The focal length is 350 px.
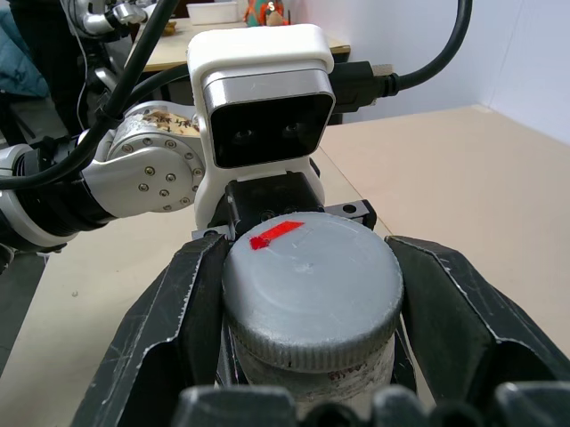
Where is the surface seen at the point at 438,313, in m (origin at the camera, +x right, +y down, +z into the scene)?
(0.033, 0.021, 0.073)

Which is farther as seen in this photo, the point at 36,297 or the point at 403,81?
the point at 36,297

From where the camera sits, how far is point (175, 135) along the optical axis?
183mm

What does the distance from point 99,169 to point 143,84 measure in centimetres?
7.4

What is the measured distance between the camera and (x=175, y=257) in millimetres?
79

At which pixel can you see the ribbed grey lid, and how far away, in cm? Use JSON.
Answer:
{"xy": [309, 288], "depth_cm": 8.4}

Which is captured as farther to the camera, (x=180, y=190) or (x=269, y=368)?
(x=180, y=190)

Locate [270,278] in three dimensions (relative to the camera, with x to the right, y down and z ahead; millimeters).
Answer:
(-3, 16, 87)

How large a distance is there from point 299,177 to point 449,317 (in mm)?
90

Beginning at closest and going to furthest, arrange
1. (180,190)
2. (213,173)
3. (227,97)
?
(227,97), (213,173), (180,190)

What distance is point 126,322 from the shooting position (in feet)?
0.208

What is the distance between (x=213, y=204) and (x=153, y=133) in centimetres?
5.8

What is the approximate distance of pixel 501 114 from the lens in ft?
2.314

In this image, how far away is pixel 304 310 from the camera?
79mm

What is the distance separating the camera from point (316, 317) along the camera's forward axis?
0.078 m

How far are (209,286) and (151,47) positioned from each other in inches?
3.44

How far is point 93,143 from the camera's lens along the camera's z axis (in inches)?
5.41

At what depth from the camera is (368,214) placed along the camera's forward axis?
0.475ft
